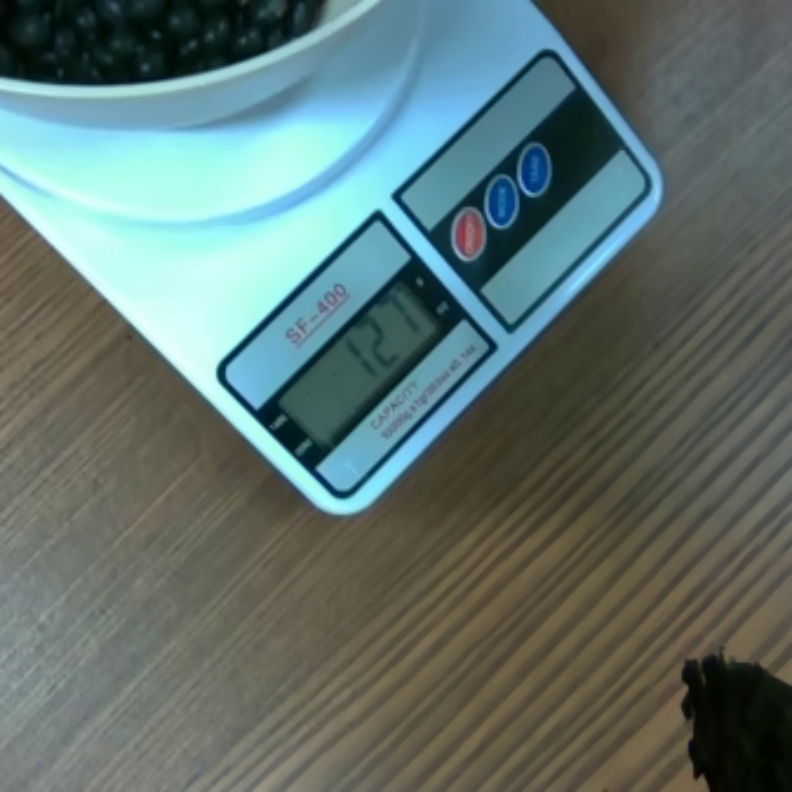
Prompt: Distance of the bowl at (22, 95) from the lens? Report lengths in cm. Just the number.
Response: 13.2

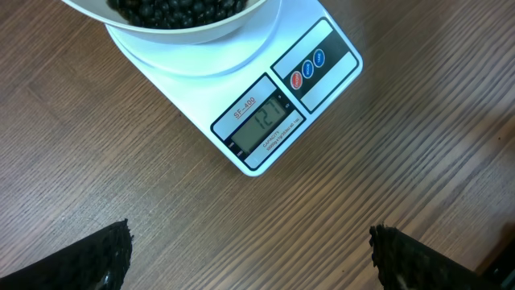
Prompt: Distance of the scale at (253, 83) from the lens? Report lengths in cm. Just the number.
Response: 22.1

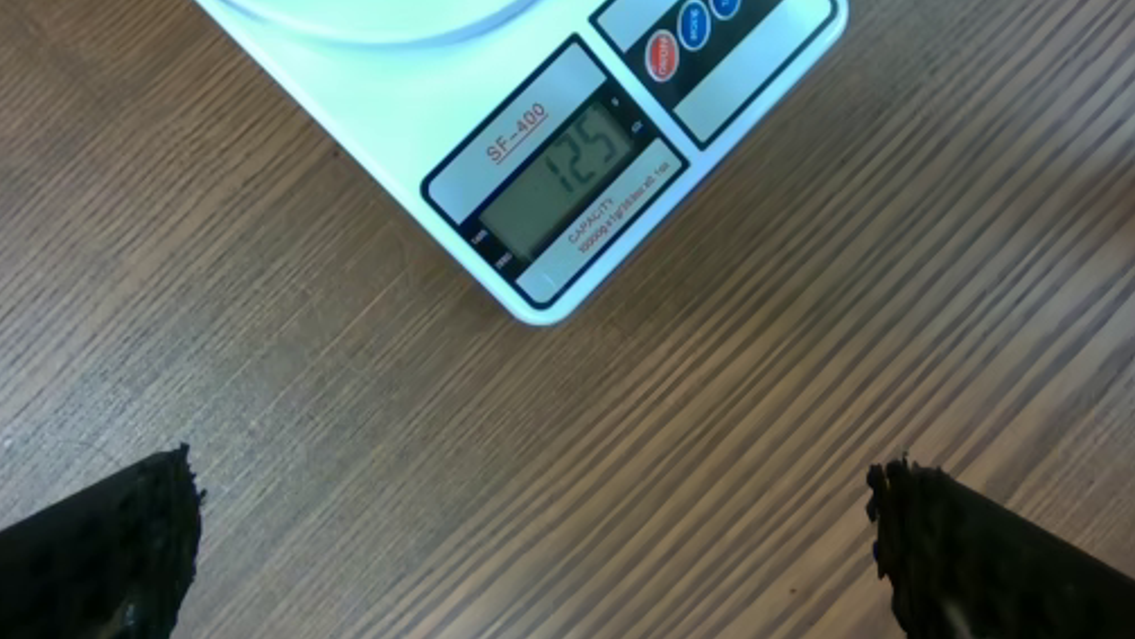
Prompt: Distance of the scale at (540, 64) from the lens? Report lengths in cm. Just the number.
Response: 22.1

